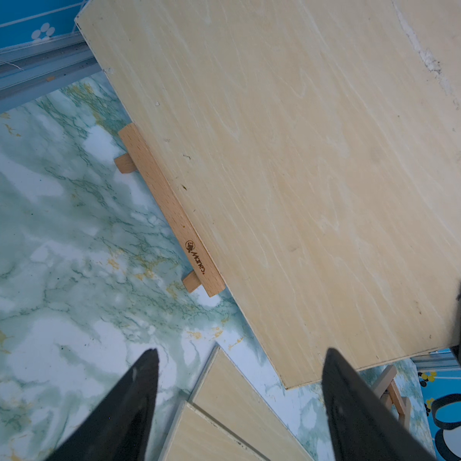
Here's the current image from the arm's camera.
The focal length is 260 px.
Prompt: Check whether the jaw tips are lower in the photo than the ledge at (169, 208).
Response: Yes.

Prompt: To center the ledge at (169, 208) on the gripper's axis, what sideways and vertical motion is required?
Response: 7.4 cm to the left / 3.5 cm down.

